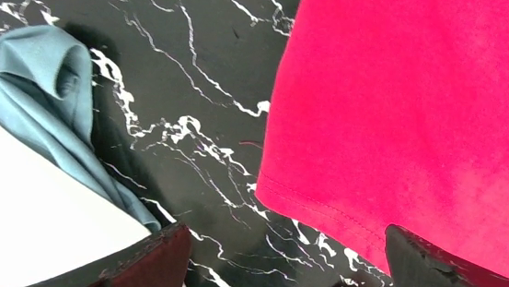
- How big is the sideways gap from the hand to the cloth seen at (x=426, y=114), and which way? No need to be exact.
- 7 cm to the right.
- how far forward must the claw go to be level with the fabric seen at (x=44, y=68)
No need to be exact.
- 13 cm.
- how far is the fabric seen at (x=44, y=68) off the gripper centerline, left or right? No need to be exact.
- 16 cm to the left.
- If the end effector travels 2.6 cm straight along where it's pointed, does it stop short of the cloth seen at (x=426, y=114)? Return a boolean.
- True
